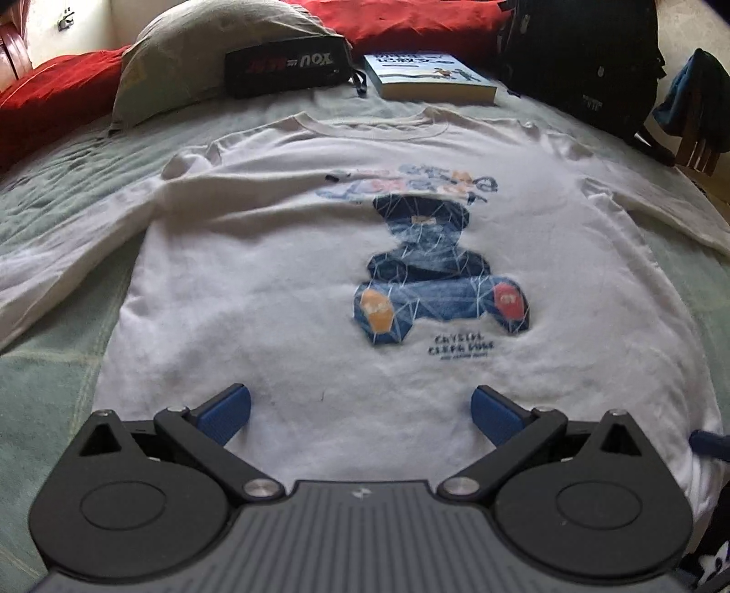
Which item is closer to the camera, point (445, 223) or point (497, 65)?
point (445, 223)

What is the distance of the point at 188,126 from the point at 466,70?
0.47 m

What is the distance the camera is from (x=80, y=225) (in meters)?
0.24

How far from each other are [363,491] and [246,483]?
25mm

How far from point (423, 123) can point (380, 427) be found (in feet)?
1.15

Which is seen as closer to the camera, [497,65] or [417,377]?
[417,377]

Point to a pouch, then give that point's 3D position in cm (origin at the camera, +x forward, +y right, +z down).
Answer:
(288, 69), at (43.4, -11.6, -37.9)

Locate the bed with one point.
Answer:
[50, 379]

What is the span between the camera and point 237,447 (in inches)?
5.25

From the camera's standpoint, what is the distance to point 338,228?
0.22 meters

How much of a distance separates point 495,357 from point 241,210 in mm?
196

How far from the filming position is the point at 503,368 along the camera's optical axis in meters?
0.16

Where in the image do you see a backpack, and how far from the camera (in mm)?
[580,55], 403 mm

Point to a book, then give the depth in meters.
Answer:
[429, 78], 0.431 meters

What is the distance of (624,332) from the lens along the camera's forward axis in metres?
0.17

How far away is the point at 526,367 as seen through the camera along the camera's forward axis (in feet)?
0.53

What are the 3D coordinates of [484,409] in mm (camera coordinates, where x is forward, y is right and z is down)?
(122, 48, 39)

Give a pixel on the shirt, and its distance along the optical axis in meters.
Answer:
(320, 283), 0.191 meters

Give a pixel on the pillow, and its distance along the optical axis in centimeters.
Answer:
(215, 50), 40.9 centimeters

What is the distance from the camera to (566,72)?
0.44 meters

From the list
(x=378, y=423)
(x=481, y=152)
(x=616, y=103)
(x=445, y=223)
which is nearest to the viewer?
(x=378, y=423)

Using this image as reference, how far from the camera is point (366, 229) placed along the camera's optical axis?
0.727ft

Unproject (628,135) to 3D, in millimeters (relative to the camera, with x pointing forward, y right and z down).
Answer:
(448, 524, -339)
